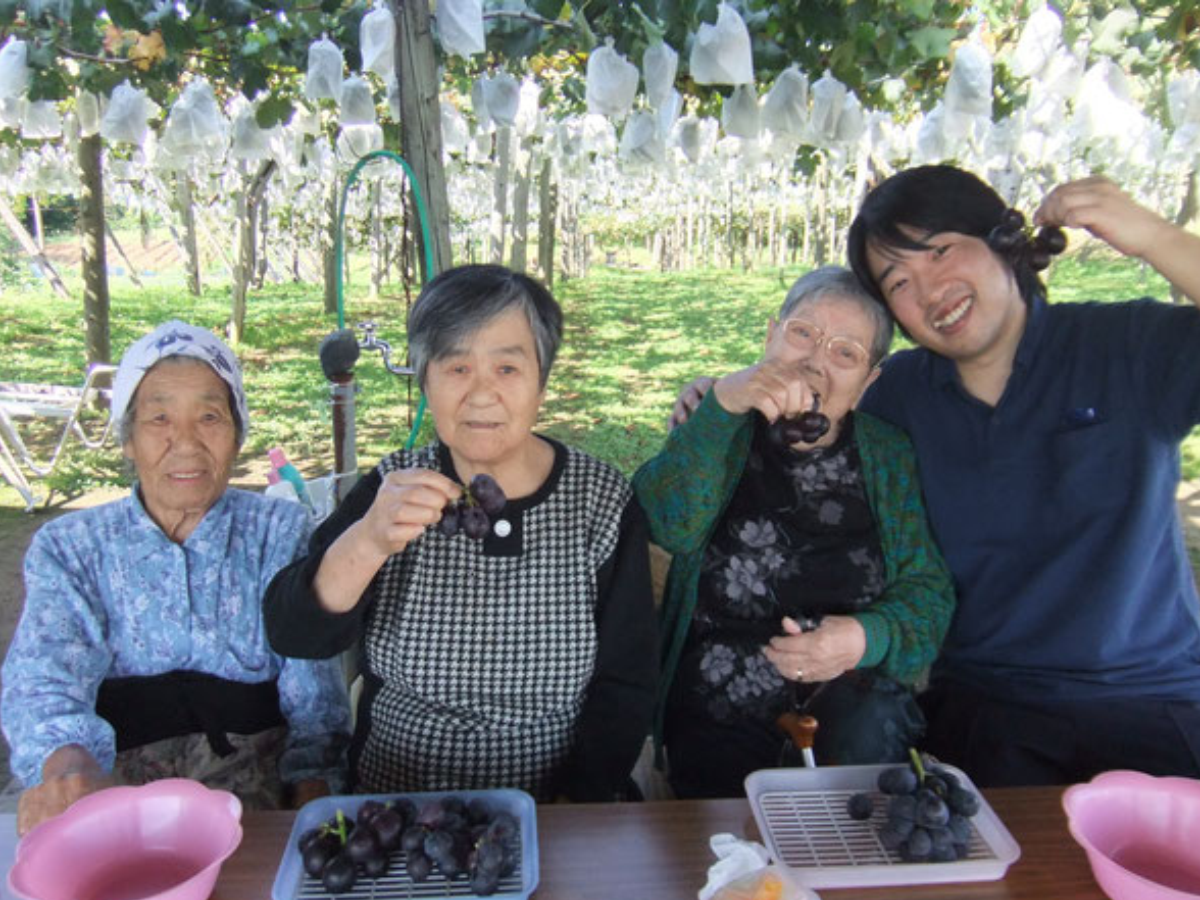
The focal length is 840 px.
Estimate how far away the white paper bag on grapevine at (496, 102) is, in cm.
310.9
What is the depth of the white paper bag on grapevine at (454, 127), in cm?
382.0
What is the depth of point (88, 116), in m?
3.859
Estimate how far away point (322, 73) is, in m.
2.568
